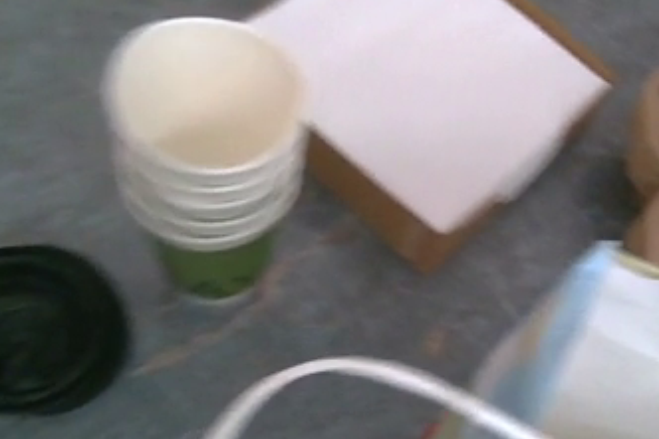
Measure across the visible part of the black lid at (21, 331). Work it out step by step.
Physical span ≈ 8.8 cm
Endpoints: (21, 247), (21, 412)
Span in pixels = 412 - 247 = 165 px
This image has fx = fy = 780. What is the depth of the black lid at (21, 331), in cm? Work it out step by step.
Depth = focal length × physical span / span in pixels = 780 × 8.8 / 165 = 41.6 cm
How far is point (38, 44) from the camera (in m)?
0.549
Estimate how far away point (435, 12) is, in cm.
58.1
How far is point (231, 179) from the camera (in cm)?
34.6
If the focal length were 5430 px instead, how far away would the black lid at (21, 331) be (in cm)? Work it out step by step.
Depth = focal length × physical span / span in pixels = 5430 × 8.8 / 165 = 289.6 cm
